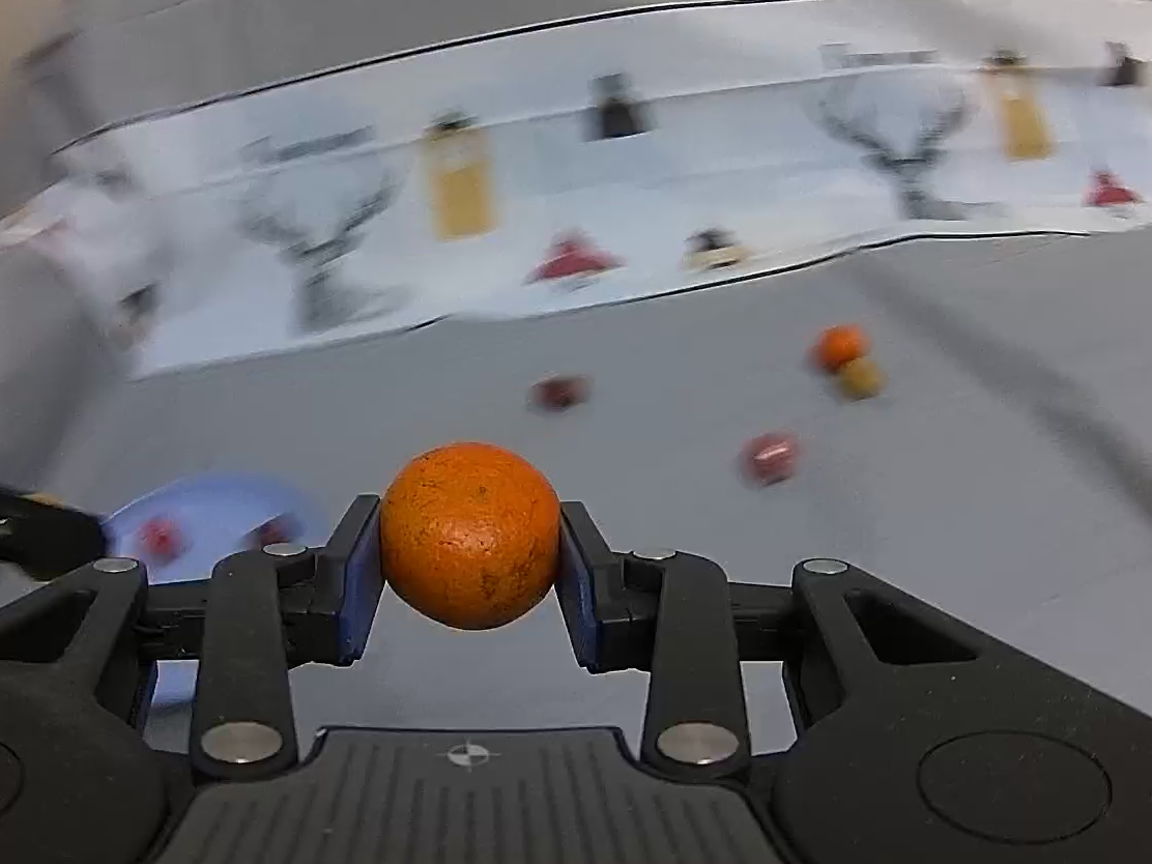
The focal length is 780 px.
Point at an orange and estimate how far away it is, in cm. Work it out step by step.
Position in the image: (469, 518)
Edge pixels: (469, 442), (469, 629)
Size in pixels = 629 - 442 = 187 px
Actual size ≈ 3.2 cm
Distance from the camera = focal length * actual size / size in pixels = 780 * 3.2 / 187 = 13.3 cm
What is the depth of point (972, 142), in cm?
67.1
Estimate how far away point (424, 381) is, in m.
0.635
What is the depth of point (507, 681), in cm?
37.2
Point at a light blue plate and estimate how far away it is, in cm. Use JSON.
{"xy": [210, 513], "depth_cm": 52.1}
